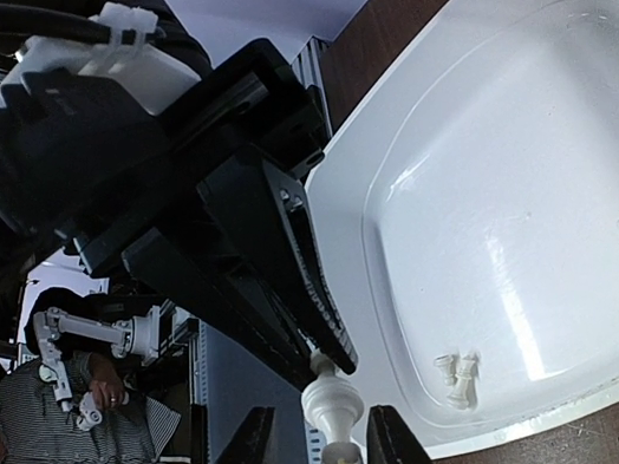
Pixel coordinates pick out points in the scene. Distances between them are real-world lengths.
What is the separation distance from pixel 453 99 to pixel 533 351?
216 mm

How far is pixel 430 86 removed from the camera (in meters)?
0.314

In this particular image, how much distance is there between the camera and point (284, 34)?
0.602 m

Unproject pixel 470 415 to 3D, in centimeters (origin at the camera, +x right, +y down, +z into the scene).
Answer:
(11.7, 13.6, 25.8)

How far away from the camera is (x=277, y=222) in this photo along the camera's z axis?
113 mm

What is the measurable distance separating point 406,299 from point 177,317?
70.2 centimetres

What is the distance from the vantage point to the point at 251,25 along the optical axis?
0.584 metres

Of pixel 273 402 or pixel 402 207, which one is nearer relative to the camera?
pixel 402 207

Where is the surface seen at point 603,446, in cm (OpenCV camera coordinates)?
(18.0, 13.6, 17.7)

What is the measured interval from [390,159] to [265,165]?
285 mm

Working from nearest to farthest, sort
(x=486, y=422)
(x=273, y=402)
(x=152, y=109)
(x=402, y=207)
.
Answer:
(x=152, y=109)
(x=486, y=422)
(x=402, y=207)
(x=273, y=402)

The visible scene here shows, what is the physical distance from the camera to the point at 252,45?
0.362 ft

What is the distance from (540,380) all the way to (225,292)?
22.2 centimetres

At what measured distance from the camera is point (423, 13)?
40.1 cm

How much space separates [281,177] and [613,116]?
23.5cm

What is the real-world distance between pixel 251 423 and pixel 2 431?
3.565ft

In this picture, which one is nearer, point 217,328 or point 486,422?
point 217,328

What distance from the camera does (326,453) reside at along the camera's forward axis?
0.091 metres

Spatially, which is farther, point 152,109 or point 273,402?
point 273,402

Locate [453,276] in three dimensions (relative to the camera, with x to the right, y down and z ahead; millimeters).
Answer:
(116, 37, 311)

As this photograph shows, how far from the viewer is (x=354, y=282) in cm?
36.8

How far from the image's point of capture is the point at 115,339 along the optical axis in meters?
0.991

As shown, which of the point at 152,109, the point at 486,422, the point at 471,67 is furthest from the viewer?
the point at 471,67
